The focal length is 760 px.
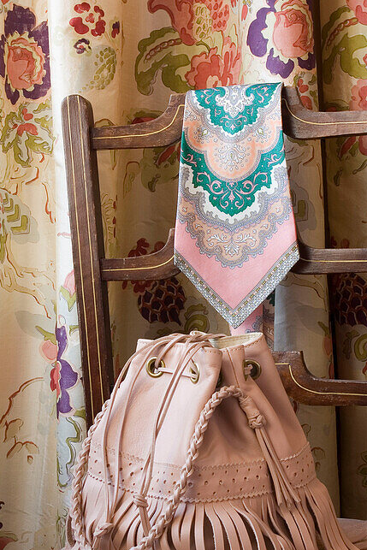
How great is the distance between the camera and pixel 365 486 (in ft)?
3.23

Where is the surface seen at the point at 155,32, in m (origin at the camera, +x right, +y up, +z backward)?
(-0.04, 0.34, -1.09)

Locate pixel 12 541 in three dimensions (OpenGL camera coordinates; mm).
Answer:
(-234, -363, -1018)

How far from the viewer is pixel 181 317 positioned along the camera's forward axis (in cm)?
105

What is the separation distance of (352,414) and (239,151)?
0.38 meters

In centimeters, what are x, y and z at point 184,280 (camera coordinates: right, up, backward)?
(0, -1, -105)

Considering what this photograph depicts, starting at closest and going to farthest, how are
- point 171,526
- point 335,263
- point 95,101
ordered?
point 171,526
point 335,263
point 95,101

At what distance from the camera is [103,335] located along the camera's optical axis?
898 mm

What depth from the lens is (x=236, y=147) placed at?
879 millimetres

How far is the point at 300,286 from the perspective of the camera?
37.7 inches

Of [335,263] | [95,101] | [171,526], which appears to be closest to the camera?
[171,526]

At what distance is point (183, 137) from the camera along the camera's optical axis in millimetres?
901

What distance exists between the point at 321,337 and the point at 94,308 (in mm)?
282

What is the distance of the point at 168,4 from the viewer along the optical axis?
1093 mm

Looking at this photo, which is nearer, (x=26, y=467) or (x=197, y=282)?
(x=197, y=282)

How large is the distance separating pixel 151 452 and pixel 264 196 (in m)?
0.35

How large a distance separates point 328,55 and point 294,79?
0.35 ft

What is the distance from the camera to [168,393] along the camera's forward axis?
67 cm

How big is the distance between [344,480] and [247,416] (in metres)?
0.40

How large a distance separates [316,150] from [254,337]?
32 cm

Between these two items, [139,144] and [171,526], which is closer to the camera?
[171,526]

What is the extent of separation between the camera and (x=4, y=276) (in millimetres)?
1036
